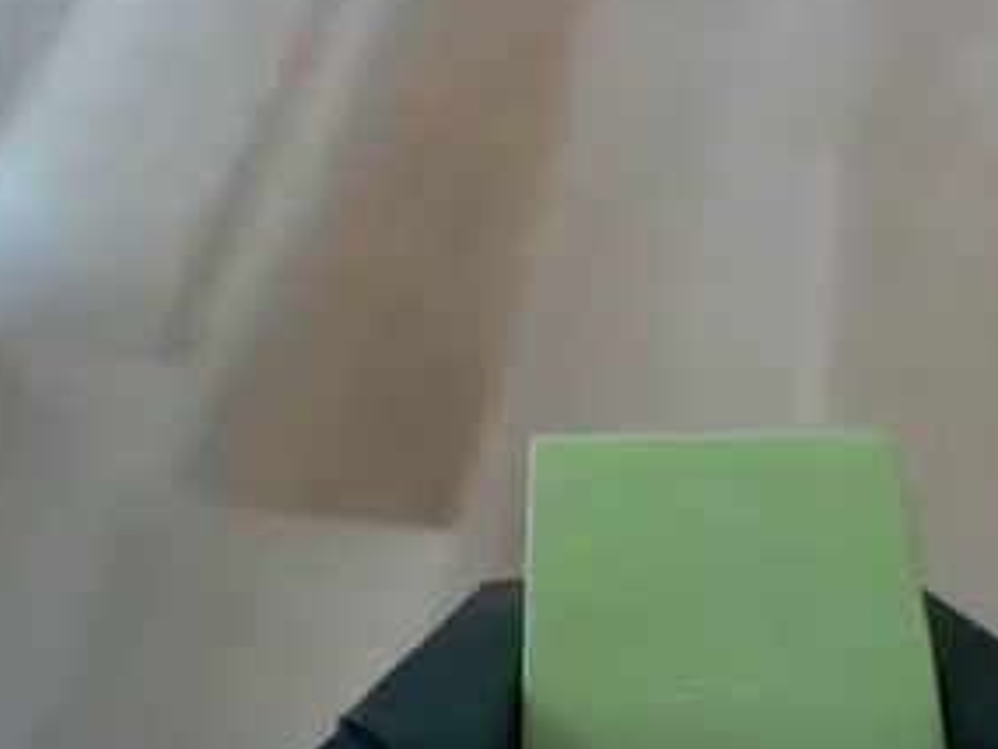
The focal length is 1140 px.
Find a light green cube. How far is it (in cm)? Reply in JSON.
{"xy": [730, 642], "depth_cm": 8.4}
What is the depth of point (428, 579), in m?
0.139
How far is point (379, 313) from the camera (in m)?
0.161
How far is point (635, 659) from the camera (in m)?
0.083
